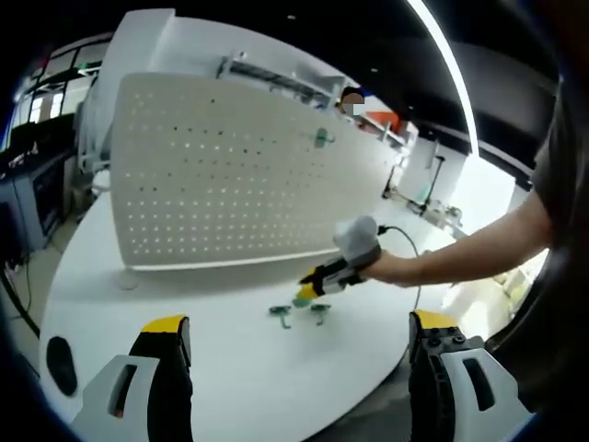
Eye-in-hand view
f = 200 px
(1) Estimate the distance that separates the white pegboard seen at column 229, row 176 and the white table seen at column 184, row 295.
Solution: Approximately 23.9 centimeters.
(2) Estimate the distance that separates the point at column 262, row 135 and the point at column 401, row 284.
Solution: Approximately 35.2 centimeters.
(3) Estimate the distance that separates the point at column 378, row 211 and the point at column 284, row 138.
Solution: Approximately 114.8 centimeters.
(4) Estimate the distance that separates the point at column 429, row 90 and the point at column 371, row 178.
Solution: Approximately 344.5 centimeters.
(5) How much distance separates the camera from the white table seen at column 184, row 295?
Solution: It's 31.0 centimeters away.
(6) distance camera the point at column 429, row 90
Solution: Close to 220.1 centimeters.
